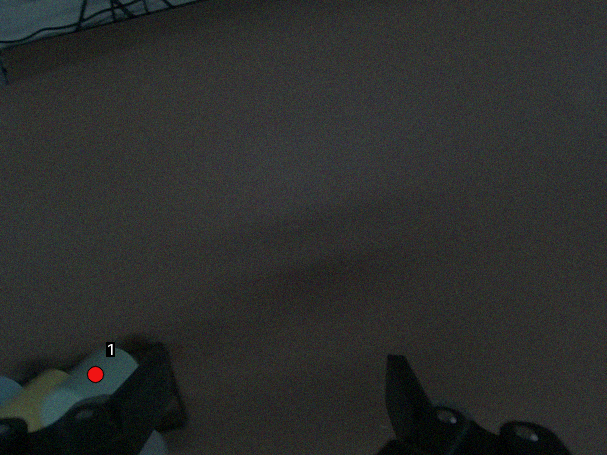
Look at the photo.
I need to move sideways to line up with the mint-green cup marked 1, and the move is 9.0 inches to the left.
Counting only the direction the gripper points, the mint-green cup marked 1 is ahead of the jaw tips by 9.5 inches.
